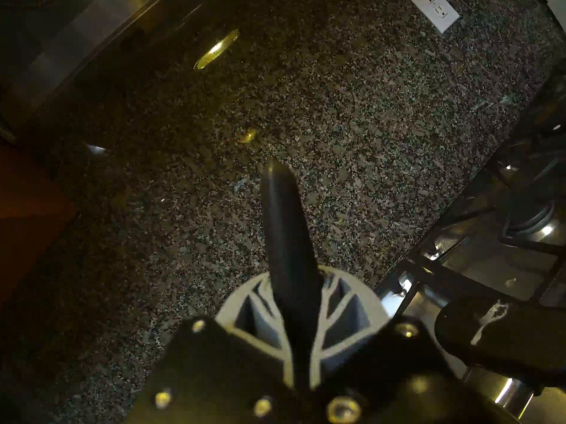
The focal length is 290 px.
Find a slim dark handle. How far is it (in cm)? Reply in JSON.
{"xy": [294, 273], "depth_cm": 10.2}
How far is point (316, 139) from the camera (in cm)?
50.6
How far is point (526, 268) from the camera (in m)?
0.272
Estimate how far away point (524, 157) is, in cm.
40.8
